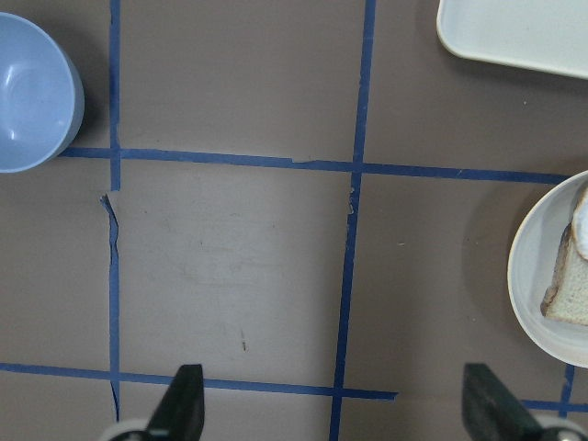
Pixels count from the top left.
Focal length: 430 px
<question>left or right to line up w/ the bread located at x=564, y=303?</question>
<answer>Right.</answer>
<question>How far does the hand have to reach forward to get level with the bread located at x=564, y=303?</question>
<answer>Roughly 25.3 centimeters.</answer>
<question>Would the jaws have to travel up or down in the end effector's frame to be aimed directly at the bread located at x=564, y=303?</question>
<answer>Down.</answer>
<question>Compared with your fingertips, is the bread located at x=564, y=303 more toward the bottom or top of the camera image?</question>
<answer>Top.</answer>
